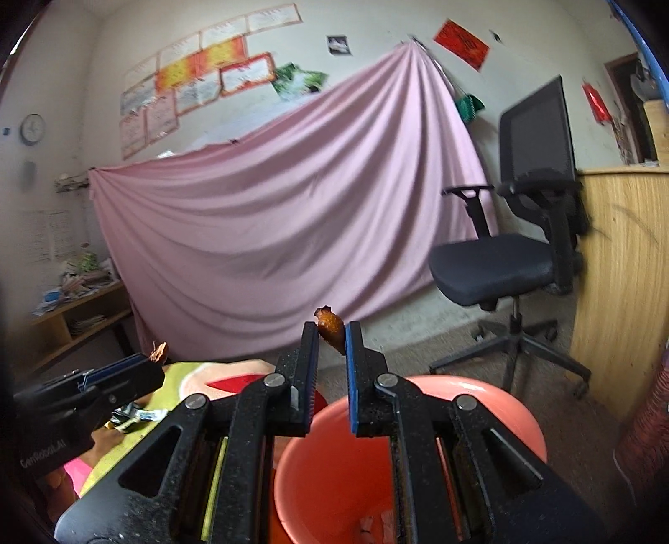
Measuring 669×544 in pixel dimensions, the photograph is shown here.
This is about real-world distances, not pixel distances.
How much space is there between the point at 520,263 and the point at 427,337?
819 mm

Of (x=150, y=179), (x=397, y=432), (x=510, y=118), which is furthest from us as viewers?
(x=150, y=179)

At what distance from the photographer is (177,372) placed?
381 mm

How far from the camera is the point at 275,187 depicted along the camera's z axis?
103.7 cm

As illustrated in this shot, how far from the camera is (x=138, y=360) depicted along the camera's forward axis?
126 millimetres

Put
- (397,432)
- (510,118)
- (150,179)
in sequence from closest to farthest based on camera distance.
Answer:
(397,432), (510,118), (150,179)

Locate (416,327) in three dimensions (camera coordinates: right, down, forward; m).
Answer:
(0.443, 0.312, 1.234)

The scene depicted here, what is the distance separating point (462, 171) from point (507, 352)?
83.4 cm

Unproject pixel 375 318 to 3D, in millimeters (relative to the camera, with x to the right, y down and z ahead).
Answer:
(221, 251, 1206)

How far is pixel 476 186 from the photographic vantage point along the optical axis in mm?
852

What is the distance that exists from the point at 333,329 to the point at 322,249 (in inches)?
38.53

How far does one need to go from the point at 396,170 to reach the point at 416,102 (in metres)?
0.374

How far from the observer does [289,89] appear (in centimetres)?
100.8

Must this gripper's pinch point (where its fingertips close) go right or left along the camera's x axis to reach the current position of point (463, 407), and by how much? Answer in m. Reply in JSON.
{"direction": "right", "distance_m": 0.040}

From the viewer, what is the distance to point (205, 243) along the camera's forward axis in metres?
1.038

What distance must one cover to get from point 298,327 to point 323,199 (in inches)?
22.17

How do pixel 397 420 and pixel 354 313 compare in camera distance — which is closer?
pixel 397 420

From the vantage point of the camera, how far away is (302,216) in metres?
1.061

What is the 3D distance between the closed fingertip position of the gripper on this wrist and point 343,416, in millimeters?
235

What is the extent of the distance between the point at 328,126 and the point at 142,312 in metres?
1.239

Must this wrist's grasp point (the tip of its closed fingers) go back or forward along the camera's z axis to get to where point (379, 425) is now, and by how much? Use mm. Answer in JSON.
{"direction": "back", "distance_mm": 63}

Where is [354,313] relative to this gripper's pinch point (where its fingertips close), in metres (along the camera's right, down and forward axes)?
(0.108, 0.172, 0.999)

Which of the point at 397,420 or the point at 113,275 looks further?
the point at 113,275

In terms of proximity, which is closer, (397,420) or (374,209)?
(397,420)

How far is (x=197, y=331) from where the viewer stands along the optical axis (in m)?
1.072

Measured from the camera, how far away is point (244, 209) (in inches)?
41.09

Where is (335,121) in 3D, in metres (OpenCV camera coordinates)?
(0.024, -0.634, 1.006)
